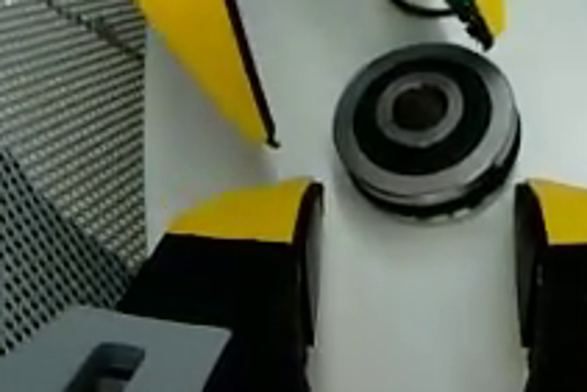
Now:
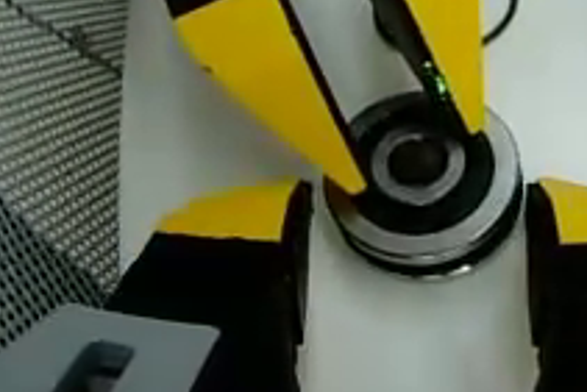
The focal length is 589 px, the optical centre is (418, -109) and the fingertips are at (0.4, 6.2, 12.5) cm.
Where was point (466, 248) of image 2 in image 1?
[467, 187]
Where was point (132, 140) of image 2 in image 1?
[153, 128]
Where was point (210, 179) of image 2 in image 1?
[224, 174]
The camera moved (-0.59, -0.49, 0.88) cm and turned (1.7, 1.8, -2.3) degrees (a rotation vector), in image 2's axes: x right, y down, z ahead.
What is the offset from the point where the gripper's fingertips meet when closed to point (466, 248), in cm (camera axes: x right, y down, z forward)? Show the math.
In image 1: (467, 187)
Lens distortion: too large to triangulate
Depth by eye: about 10.0 cm
Right of the camera: about 0.9 cm
Down from the camera: about 7.0 cm
From the fingertips = (right, down, depth) - fingertips = (0.9, 7.0, 10.0) - (0.4, 6.2, 12.5) = (0.5, 0.8, -2.5) cm
Between the fingers? maybe
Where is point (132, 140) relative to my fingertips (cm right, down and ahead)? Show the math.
In image 1: (153, 128)
Lens distortion: too large to triangulate
Depth by eye: about 14.3 cm
Right of the camera: about -8.2 cm
Down from the camera: about 7.1 cm
From the fingertips = (right, down, depth) - fingertips = (-8.2, 7.1, 14.3) - (0.4, 6.2, 12.5) = (-8.6, 0.9, 1.8) cm
Between the fingers? no
